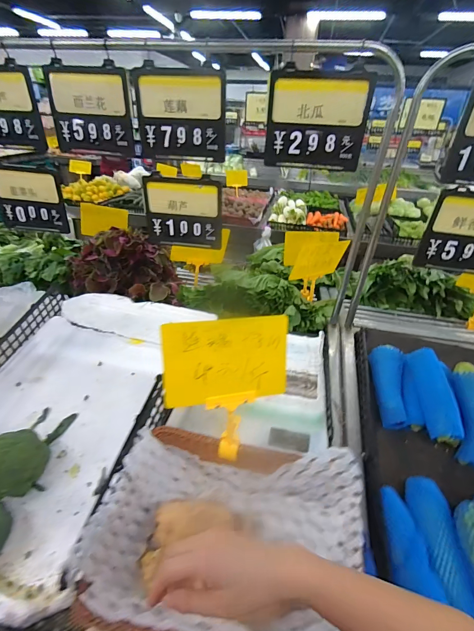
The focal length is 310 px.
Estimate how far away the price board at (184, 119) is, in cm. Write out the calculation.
Edge pixels: (178, 68), (178, 158)
True size ≈ 22.1 cm
Apparent size = 158 − 68 = 90 px
Depth = focal length × true size / apparent size = 310 × 22.1 / 90 = 76.1 cm
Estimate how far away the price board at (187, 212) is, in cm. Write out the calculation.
Edge pixels: (145, 212), (221, 212)
True size ≈ 21.3 cm
Apparent size = 221 − 145 = 76 px
Depth = focal length × true size / apparent size = 310 × 21.3 / 76 = 86.9 cm
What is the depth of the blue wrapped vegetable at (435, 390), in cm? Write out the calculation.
Edge pixels: (423, 347), (451, 443)
True size ≈ 22.5 cm
Apparent size = √((451 − 423)² + (443 − 347)²) = 100 px
Depth = focal length × true size / apparent size = 310 × 22.5 / 100 = 69.8 cm
